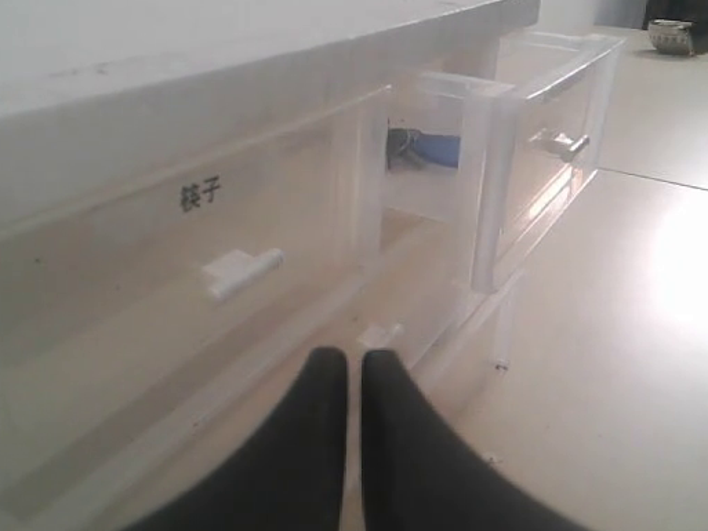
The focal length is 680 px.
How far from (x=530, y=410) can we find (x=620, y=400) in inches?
2.26

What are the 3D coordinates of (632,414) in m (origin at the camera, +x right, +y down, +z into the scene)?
(0.166, 0.088, 0.408)

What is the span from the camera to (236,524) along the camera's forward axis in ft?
0.209

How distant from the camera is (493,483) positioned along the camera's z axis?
0.071m

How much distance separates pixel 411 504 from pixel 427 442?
0.014 metres

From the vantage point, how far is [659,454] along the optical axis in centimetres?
38.0

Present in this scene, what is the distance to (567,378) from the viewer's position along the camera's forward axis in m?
0.436

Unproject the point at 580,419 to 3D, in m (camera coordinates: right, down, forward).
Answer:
(0.133, 0.090, 0.402)

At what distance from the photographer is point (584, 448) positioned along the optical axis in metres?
0.382

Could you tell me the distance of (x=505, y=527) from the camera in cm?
6.1

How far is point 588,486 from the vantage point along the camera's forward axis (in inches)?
14.09

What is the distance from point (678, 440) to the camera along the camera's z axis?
1.275ft

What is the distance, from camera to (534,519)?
0.210 ft

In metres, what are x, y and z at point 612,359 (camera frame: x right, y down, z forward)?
(0.172, 0.062, 0.456)
